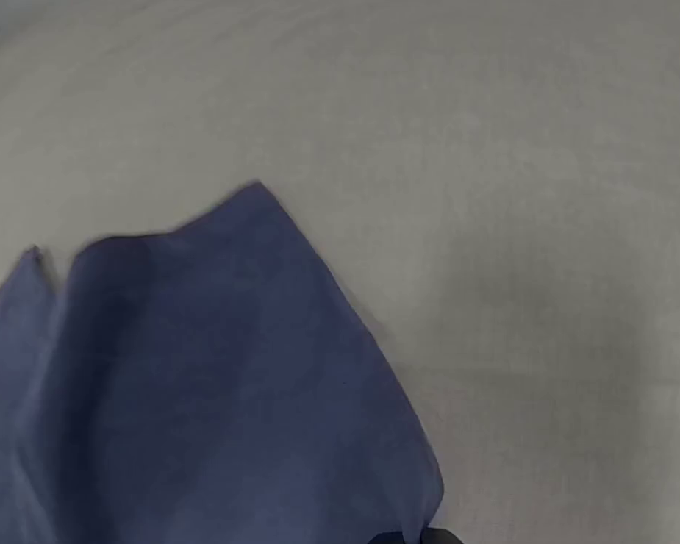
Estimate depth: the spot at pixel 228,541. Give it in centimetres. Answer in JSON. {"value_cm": 12.4}
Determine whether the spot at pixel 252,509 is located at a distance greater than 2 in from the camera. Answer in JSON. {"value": true}
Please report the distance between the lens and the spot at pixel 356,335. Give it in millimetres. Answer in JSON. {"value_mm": 154}
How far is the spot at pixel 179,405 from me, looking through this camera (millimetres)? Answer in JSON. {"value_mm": 151}
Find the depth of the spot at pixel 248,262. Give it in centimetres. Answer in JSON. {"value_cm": 17.8}
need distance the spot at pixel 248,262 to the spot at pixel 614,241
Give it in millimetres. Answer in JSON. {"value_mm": 164}
